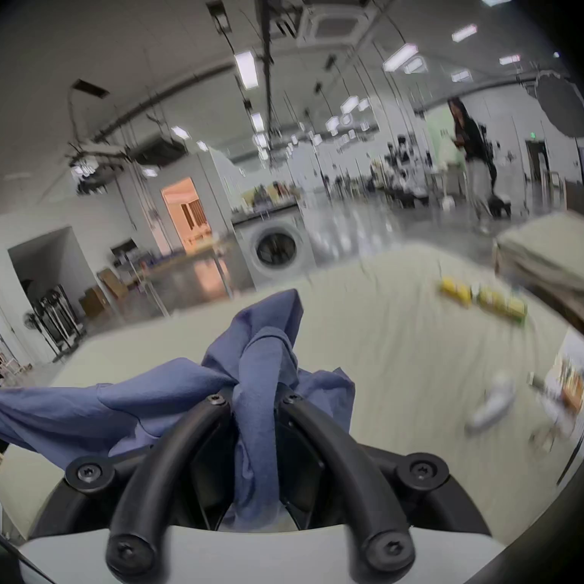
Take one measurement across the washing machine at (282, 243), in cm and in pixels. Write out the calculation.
Real span ≈ 58.5 cm
Endpoints: (244, 257), (308, 234)
Span in the image = sqrt((308 - 244)^2 + (257 - 234)^2) = 68 px
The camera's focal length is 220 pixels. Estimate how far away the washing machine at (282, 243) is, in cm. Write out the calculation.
Depth = focal length * real span / span in the image = 220 * 58.5 / 68 = 189.3 cm
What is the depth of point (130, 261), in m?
5.21
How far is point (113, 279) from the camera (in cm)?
477.0
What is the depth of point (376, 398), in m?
0.32
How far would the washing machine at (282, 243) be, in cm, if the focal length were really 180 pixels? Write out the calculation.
Depth = focal length * real span / span in the image = 180 * 58.5 / 68 = 154.9 cm
